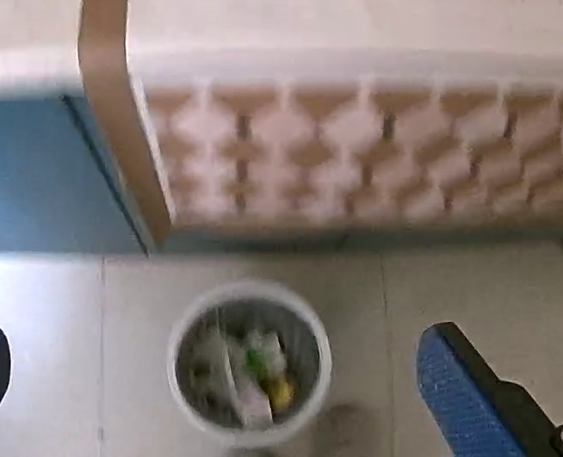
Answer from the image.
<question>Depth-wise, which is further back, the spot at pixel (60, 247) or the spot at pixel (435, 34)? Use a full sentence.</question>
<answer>Seen from the camera, of the spot at pixel (60, 247) and the spot at pixel (435, 34) the further one is the spot at pixel (60, 247).</answer>
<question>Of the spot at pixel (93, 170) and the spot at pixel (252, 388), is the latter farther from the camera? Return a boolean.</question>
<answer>True</answer>
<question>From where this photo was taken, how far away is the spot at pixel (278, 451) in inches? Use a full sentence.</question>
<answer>In this image, the depth of the spot at pixel (278, 451) is roughly 38.8 in.</answer>
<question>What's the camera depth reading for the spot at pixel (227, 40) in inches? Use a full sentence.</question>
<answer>The camera is separated from the spot at pixel (227, 40) by 13.2 in.</answer>
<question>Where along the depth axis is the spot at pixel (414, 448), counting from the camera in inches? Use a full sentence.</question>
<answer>Along the camera's viewing axis, the spot at pixel (414, 448) is 40.1 in out.</answer>
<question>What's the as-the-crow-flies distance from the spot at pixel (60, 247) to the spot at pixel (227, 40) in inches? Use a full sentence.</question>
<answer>From the spot at pixel (60, 247) to the spot at pixel (227, 40) it is 26.0 in.</answer>
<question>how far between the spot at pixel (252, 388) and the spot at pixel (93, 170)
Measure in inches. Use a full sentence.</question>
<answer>Between the spot at pixel (252, 388) and the spot at pixel (93, 170), the distance is 18.4 in.</answer>
